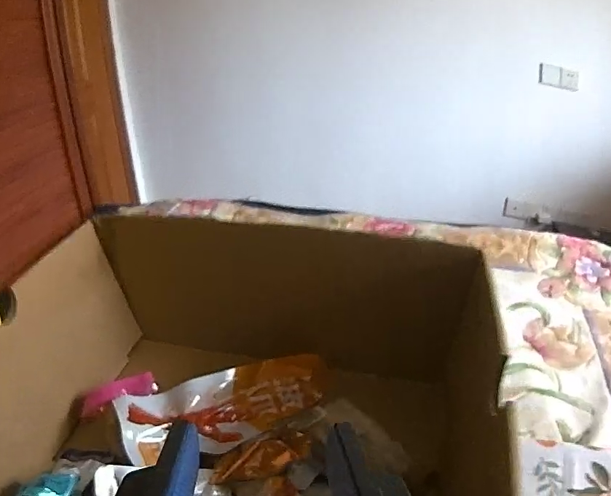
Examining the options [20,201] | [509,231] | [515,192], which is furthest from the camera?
[515,192]

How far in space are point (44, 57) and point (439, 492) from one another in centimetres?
114.7

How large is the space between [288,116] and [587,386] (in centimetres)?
157.7

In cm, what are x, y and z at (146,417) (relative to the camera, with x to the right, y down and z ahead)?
(-10.5, 11.1, 26.8)

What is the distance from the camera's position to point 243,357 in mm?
367

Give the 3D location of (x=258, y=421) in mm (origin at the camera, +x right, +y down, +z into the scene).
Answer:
(-30, 115, 281)

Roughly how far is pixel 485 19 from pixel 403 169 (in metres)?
0.744

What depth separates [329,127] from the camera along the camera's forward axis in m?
1.872

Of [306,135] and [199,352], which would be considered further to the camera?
[306,135]

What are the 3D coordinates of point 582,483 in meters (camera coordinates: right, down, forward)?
(0.204, 0.155, 0.241)

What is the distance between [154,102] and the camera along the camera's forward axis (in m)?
1.999

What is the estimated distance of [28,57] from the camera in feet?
2.757

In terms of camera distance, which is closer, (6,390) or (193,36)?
(6,390)

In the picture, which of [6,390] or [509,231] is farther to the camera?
[509,231]

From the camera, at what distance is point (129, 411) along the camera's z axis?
0.870ft

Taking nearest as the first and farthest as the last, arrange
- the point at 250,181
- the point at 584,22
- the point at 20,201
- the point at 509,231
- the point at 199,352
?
1. the point at 199,352
2. the point at 20,201
3. the point at 509,231
4. the point at 584,22
5. the point at 250,181

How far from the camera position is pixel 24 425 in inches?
9.60

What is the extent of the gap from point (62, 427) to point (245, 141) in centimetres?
182.8

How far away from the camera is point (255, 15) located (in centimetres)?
170.6

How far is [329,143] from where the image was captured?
1.909 m

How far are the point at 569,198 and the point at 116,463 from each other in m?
1.981

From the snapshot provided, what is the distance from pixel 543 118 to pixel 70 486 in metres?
1.908

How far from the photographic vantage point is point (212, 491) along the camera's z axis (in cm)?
23.2
